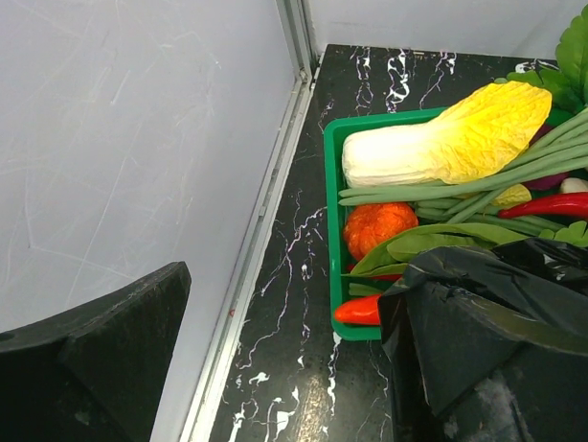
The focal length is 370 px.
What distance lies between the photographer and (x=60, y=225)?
0.234 metres

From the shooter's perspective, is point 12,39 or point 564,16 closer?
point 12,39

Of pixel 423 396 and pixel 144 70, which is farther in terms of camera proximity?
pixel 144 70

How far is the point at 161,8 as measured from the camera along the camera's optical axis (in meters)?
0.280

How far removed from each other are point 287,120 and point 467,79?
0.828ft

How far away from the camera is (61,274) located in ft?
0.795

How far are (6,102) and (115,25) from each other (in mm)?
91

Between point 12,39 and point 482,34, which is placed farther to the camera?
point 482,34

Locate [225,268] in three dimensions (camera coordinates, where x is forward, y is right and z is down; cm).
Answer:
(47.4, -8.7, 6.1)

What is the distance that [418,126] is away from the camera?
40.4cm

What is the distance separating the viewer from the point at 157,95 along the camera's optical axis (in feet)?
0.969

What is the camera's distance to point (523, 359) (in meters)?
0.070

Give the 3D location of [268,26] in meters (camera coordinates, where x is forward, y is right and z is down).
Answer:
(0.460, -0.031, -0.239)

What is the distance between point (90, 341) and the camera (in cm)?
8.1

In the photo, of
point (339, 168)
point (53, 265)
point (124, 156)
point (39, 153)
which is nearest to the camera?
point (39, 153)

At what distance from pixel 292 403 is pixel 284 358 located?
4.7 centimetres

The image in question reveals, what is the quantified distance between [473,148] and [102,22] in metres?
0.320

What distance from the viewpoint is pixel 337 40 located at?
554 millimetres

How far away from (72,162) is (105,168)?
28 millimetres

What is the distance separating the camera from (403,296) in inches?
5.73

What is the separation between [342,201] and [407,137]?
9.8cm

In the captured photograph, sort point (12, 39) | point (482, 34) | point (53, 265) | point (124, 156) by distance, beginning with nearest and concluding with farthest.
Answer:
point (12, 39) < point (53, 265) < point (124, 156) < point (482, 34)

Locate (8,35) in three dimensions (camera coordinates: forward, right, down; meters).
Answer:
(0.186, -0.141, -0.091)
